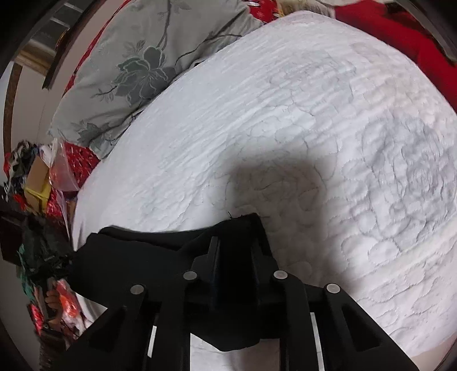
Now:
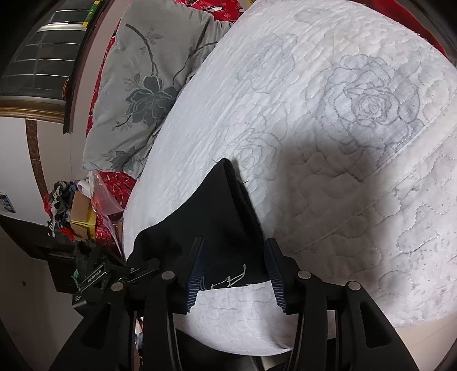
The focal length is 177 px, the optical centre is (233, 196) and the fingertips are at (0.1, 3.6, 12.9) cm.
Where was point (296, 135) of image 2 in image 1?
[346, 181]
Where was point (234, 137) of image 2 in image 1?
[255, 153]
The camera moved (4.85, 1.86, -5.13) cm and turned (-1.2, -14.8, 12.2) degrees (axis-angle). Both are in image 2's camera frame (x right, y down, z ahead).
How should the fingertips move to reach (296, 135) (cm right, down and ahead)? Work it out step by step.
In image 1: (346, 181)
Lens distortion: too large to triangulate
Estimated depth ≈ 13.3 cm
Right of the camera ≈ 5.2 cm
Down from the camera ≈ -5.1 cm
From the fingertips = (right, down, depth) - fingertips = (5.2, -5.1, 13.3) - (0.1, 3.6, 12.9) = (5.1, -8.7, 0.4) cm
Between the fingers? no
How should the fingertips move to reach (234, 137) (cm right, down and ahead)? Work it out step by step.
In image 1: (255, 153)
Lens distortion: small
Corrected for the turn = (255, 153) rotated by (1.2, 14.8, -12.2) degrees = (293, 137)
Disparity in x = 293 - 234 = 59 px
Pixels from centre = 293 - 233 = 60 px
Depth = (focal length * move right - pixels from centre * move ahead) / disparity = (177 * 4.85 - 60 * (-5.13)) / 59 = (858.45 - (-307.8)) / 59 = 1166.25 / 59 = 19.8 cm
Right of the camera ≈ 0.1 cm
Down from the camera ≈ -6.8 cm
From the fingertips = (right, down, depth) - fingertips = (0.1, -6.8, 19.8) - (0.1, 3.6, 12.9) = (0.0, -10.4, 6.9) cm
Between the fingers? no
